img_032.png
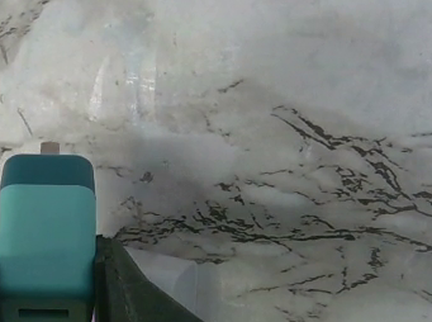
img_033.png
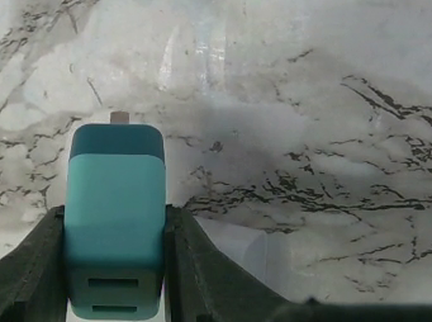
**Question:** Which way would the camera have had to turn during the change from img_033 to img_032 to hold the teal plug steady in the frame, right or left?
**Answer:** left

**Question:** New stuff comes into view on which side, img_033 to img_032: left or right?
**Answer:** right

